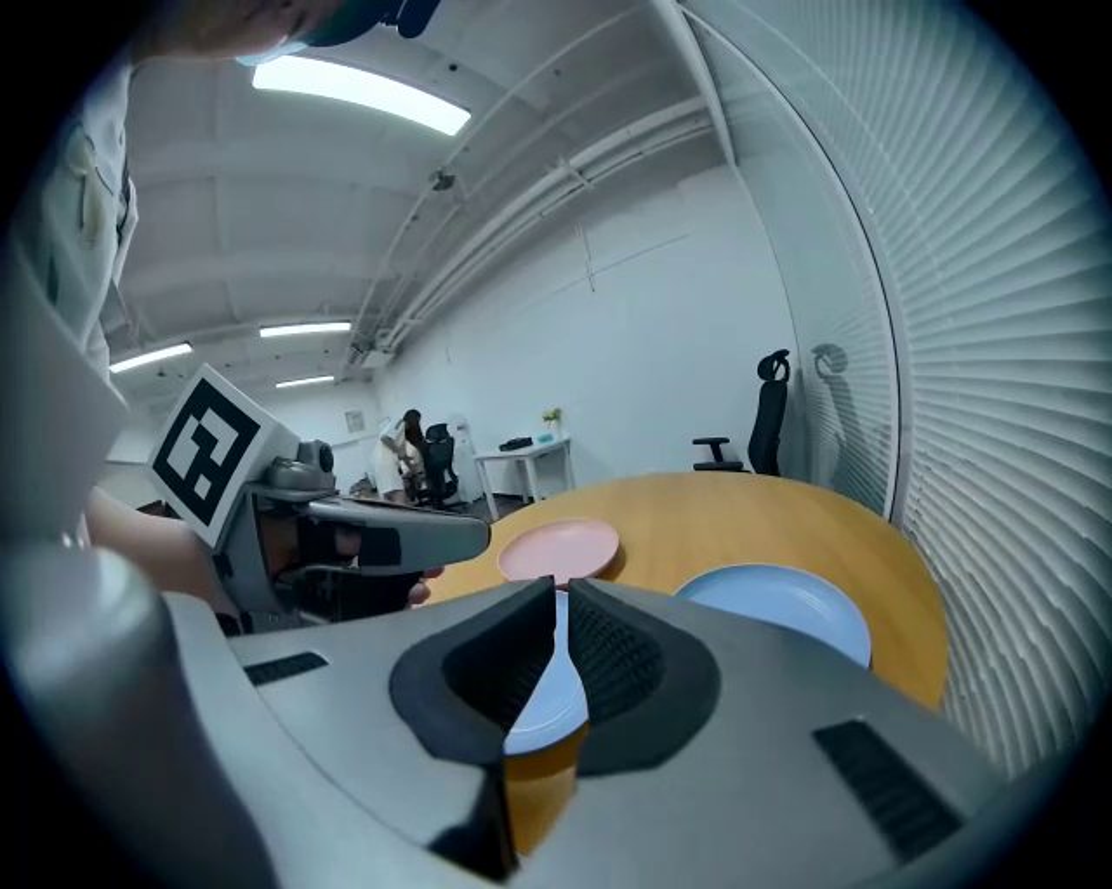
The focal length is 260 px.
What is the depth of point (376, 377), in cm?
578.6
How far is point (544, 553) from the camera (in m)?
0.571
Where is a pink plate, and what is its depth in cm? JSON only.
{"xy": [560, 549], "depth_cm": 57.7}
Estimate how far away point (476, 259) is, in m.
2.353
